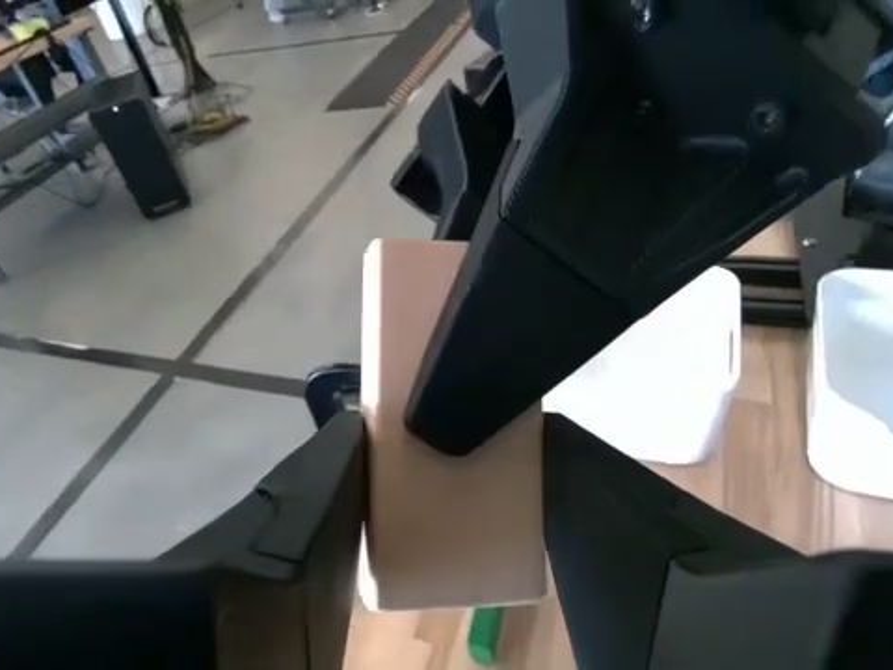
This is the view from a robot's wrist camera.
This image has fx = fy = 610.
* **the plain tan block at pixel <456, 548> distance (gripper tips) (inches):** 0.7
